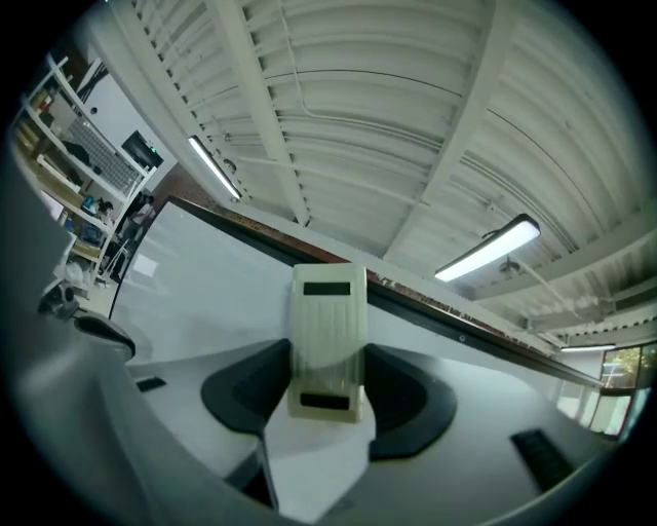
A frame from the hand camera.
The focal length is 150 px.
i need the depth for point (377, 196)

Around 1631 millimetres.

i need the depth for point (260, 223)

Around 2887 millimetres.

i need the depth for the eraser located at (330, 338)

Around 94 millimetres.

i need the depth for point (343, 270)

Around 106 millimetres.

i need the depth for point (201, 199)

Around 3535 millimetres.

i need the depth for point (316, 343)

Around 94 millimetres.

